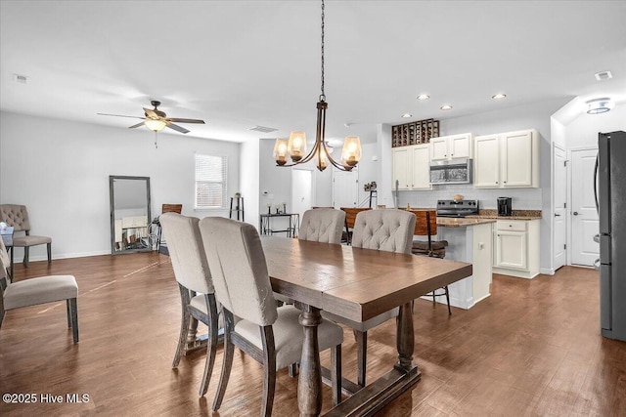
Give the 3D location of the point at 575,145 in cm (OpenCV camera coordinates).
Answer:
(436, -104, 552)

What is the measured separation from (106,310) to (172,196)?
4.35 m

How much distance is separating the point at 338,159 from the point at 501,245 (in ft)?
17.2

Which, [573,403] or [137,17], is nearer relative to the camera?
[573,403]

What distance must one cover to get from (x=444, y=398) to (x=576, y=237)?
5.24 metres

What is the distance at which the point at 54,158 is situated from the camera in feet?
19.6

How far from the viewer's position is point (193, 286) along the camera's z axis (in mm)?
1970

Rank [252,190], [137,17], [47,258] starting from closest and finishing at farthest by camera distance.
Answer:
[137,17] < [47,258] < [252,190]

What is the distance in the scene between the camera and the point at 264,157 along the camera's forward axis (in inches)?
312

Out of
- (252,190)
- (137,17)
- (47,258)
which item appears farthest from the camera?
(252,190)

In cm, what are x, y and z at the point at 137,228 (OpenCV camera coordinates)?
(-363, 40, 686)

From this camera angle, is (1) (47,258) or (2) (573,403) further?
(1) (47,258)

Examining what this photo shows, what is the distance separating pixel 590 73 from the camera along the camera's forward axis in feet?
12.7

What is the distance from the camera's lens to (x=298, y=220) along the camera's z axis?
8.66 m

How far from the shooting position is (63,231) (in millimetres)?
6094

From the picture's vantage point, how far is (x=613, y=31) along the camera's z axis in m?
2.90

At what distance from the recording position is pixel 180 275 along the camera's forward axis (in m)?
2.14

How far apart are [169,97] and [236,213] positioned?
4065 millimetres

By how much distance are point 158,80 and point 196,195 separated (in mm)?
3994

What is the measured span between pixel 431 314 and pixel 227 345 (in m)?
2.19

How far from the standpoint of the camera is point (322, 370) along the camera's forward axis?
206cm

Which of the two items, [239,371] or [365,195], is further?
[365,195]

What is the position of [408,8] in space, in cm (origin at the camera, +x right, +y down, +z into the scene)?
(73, -154, 256)
